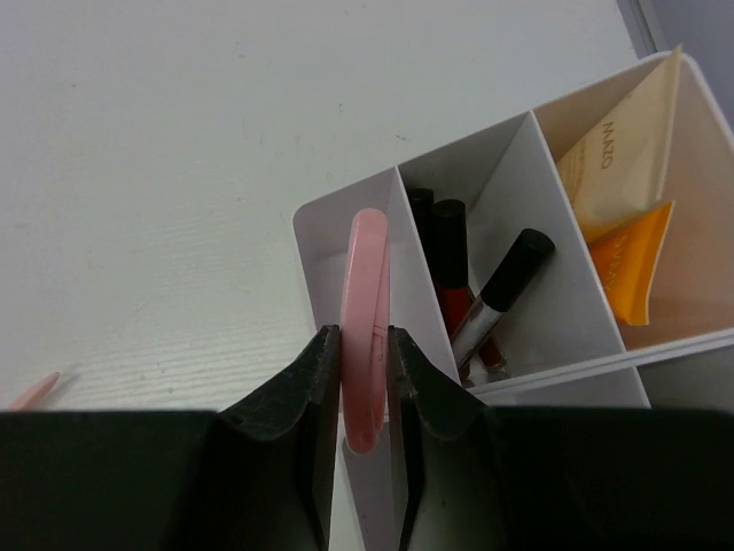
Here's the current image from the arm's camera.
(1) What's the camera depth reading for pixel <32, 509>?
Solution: 1.2 in.
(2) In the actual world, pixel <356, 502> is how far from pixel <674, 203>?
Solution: 7.7 in.
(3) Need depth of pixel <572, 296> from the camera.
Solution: 6.4 in.
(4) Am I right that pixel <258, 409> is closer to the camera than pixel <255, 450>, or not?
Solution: No.
